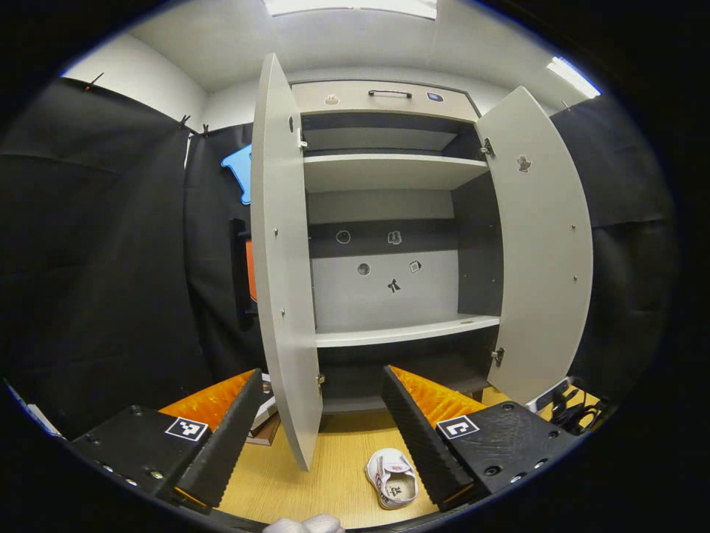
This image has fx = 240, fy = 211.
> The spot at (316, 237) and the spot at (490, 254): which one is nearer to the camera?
The spot at (490, 254)
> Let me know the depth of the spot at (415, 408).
Around 95 mm
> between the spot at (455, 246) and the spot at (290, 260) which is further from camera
The spot at (455, 246)
